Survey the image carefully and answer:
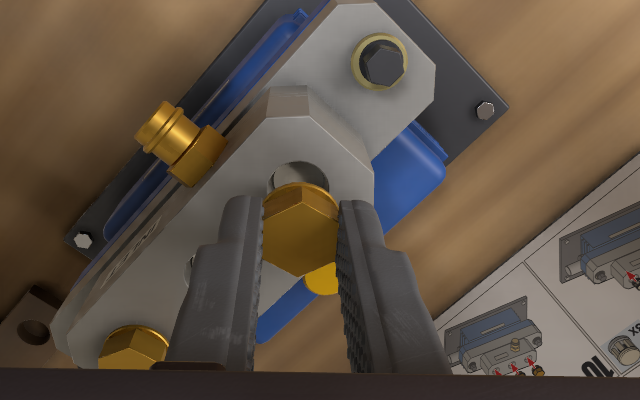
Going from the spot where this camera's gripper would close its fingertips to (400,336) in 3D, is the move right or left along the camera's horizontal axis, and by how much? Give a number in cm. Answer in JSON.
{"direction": "right", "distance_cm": 2.1}

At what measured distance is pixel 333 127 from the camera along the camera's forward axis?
0.625ft

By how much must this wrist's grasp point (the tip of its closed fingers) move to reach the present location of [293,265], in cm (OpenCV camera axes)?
(-0.2, 1.1, -0.4)

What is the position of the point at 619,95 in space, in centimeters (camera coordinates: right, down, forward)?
(18.1, -6.3, 32.9)

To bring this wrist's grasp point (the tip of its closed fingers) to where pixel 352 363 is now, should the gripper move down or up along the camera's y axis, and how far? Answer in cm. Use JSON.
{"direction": "down", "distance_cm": 2.7}

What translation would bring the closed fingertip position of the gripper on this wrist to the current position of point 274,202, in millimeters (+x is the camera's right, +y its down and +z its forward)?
(-7, -7, -4)

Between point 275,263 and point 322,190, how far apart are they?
2.6 cm

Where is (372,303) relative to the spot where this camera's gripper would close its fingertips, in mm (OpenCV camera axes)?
(17, 13, -50)

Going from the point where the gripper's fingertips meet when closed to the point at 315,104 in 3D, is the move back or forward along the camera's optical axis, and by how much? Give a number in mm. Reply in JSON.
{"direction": "forward", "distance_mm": 33}

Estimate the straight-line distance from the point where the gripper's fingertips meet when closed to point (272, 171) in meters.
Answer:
0.028

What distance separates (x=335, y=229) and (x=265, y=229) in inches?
0.78

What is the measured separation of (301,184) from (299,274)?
0.087ft

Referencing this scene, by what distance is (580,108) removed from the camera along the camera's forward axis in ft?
1.087

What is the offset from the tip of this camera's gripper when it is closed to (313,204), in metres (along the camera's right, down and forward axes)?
(0.004, -0.007, -0.010)

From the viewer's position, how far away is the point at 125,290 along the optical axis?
20.0 cm

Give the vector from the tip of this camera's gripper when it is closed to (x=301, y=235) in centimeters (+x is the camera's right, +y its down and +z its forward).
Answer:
(0.1, 0.2, -0.8)

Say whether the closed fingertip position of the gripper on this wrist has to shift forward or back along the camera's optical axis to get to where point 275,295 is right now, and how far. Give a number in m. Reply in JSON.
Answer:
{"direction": "forward", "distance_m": 0.040}

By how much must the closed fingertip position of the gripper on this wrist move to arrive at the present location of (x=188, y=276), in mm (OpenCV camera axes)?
(-43, 20, 40)

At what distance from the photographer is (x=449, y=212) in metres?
0.357

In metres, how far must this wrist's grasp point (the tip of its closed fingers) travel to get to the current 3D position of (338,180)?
0.029
